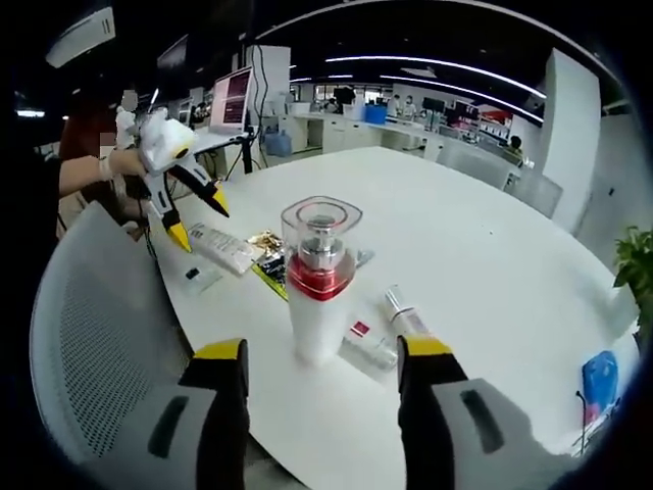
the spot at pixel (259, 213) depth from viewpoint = 44.6cm
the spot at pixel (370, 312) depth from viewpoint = 25.5cm
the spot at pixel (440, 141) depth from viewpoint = 189.0cm
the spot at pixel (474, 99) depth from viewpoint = 326.1cm
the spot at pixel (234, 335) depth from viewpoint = 21.9cm
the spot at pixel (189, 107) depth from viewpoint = 104.6cm
